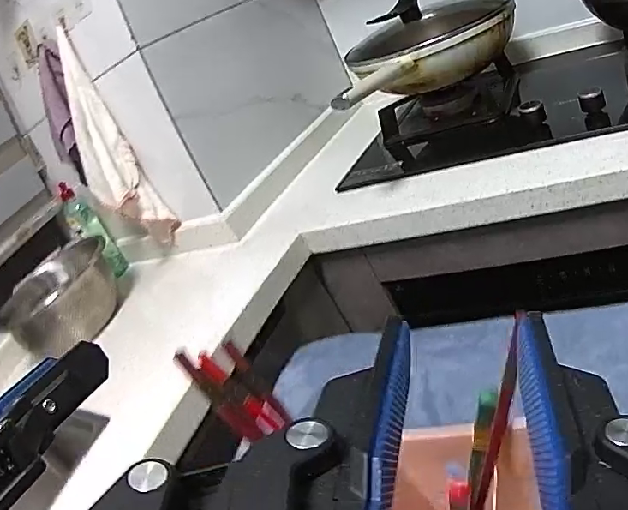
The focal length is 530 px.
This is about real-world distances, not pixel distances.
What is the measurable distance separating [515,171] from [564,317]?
253mm

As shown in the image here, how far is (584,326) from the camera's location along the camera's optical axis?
45.2 centimetres

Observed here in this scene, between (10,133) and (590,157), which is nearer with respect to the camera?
(590,157)

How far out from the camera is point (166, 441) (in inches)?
22.15

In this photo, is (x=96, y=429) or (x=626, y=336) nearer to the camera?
(x=626, y=336)

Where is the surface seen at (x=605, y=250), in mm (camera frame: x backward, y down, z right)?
(-623, -1, 379)

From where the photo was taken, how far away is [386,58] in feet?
2.588

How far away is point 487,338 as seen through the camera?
1.677 feet

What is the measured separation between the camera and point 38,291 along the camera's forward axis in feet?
3.107

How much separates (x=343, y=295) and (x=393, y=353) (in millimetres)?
766

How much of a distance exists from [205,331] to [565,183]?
497 mm

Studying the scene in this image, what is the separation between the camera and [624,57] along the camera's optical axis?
797 millimetres

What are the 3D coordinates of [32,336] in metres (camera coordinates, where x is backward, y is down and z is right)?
(-0.817, 0.145, -0.495)

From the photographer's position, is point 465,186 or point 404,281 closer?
point 465,186

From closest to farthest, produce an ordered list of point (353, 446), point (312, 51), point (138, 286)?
point (353, 446) → point (138, 286) → point (312, 51)

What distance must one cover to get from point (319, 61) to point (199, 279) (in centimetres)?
61.9

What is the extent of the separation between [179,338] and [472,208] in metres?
0.432

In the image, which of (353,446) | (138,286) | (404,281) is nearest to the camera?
(353,446)

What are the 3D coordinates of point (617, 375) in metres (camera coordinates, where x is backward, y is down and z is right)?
(-0.389, 0.109, 0.249)

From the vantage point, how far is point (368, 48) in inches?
34.19

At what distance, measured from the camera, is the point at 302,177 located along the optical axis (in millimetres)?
1018

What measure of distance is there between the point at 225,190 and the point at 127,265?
1.097 feet

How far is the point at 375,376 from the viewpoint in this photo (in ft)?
0.329
